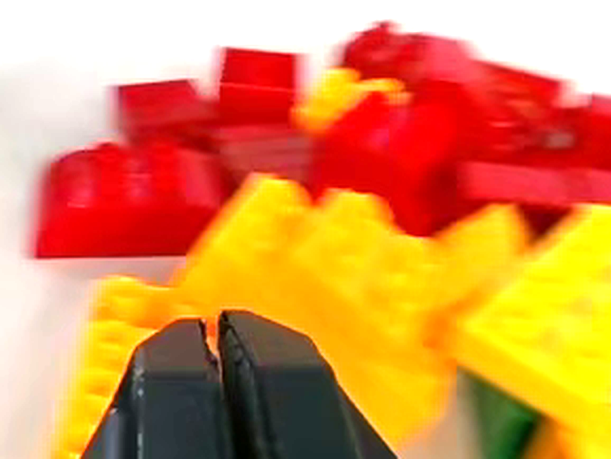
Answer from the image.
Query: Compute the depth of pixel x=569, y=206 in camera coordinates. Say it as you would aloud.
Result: Two hundred forty-five millimetres
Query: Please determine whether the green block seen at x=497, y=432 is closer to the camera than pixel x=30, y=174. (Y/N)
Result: Y
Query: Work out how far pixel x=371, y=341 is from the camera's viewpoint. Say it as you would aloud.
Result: One hundred eighty-one millimetres
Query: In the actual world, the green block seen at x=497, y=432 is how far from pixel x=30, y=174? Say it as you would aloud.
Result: One hundred sixty-six millimetres
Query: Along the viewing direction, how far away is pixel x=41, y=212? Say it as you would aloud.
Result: Two hundred thirty-one millimetres
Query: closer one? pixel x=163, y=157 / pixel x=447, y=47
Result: Pixel x=163, y=157
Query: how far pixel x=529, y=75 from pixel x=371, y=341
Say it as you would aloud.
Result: One hundred sixty-two millimetres
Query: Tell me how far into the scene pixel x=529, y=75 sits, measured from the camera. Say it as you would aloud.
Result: Three hundred nine millimetres
